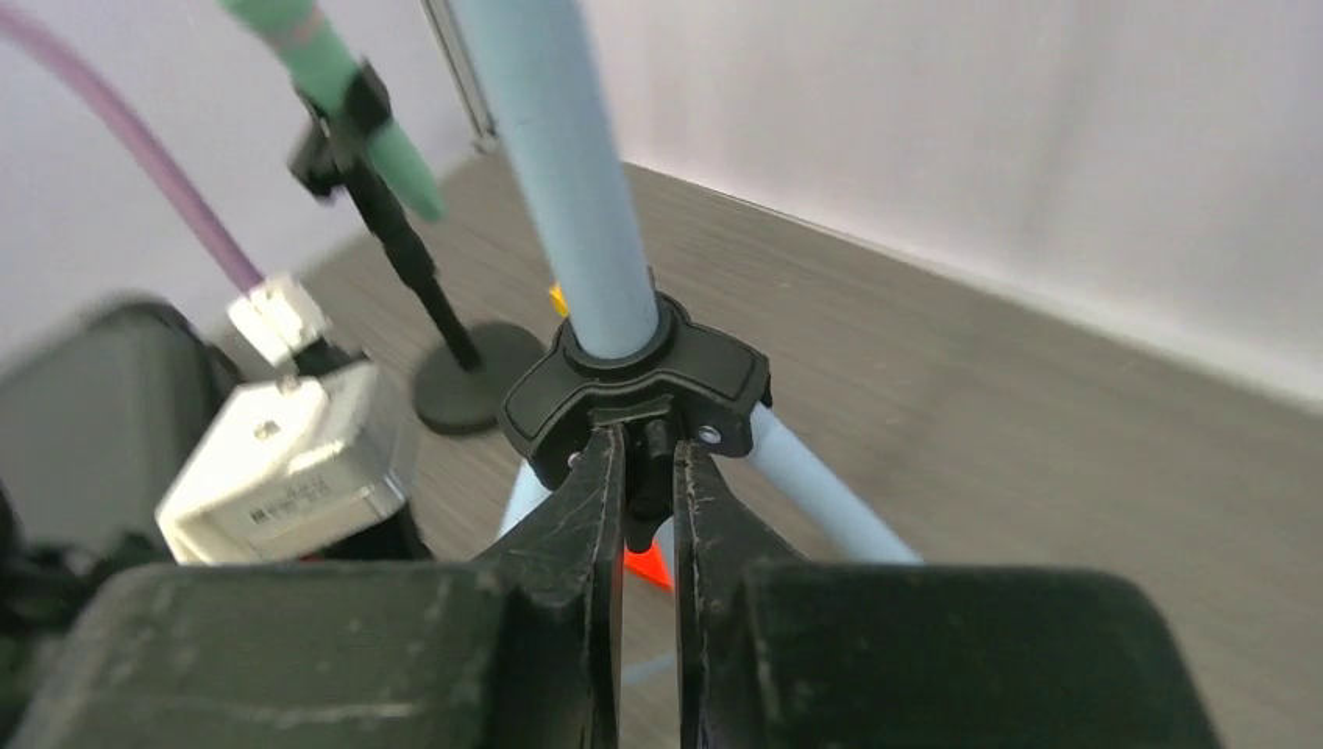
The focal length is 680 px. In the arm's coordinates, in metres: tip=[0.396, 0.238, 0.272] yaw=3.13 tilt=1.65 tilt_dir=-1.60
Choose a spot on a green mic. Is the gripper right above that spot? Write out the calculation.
Green mic: pixel (323, 85)
Where the gripper would land: (652, 454)
Error right in the picture ~ -0.184 m
Error up in the picture ~ 0.269 m
Picture right, in the arm's axes = (cos(yaw), sin(yaw)) = (cos(3.13), sin(3.13)) = (-1.000, 0.012)
Picture up, in the arm's axes = (-sin(yaw), cos(yaw)) = (-0.012, -1.000)
Move = error right * picture right + error up * picture up = -0.184 * (-1.000, 0.012) + 0.269 * (-0.012, -1.000) = (0.181, -0.271) m
Target = tip + move = (0.396, 0.238) + (0.181, -0.271) = (0.577, -0.033) m
Length of the move = sqrt(0.181**2 + (-0.271)**2) = 0.326 m
Lined up (within 0.02 m)? 0.326 >= 0.02, so no
